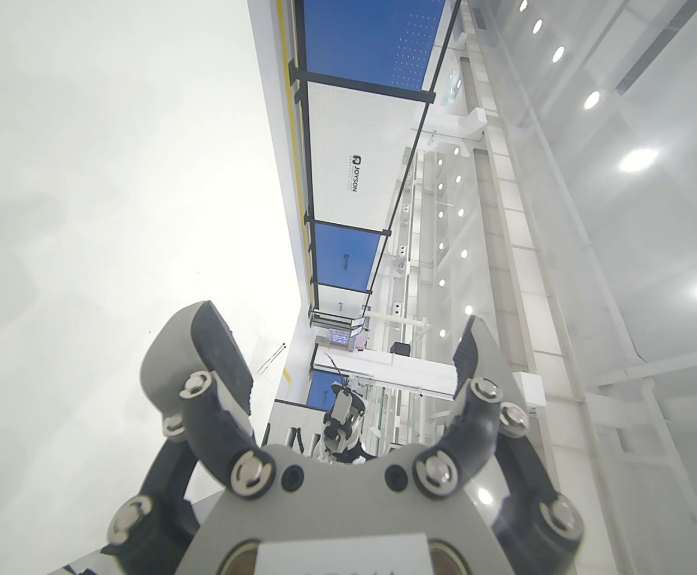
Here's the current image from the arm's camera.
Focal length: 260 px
Query: Am I right that the surface at x=481, y=179 is closer to the camera than the surface at x=210, y=245, or not?
(A) Yes
(B) No
Result: (B) No
Query: Am I right that the surface at x=537, y=193 is closer to the camera than the surface at x=451, y=69, or not?
(A) No
(B) Yes
Result: (B) Yes
Query: what's the real distance the surface at x=481, y=179 to the surface at x=537, y=193
(A) 4.9 ft
(B) 2.4 ft
Result: (A) 4.9 ft
Query: How far from the camera would you say the surface at x=540, y=346 is?
(A) 2.2 ft
(B) 12.4 ft
(C) 3.9 ft
(D) 7.0 ft
Result: (B) 12.4 ft
Query: Estimate the camera's range to the surface at x=587, y=98.
(A) 18.8 ft
(B) 29.2 ft
(C) 12.1 ft
Result: (C) 12.1 ft
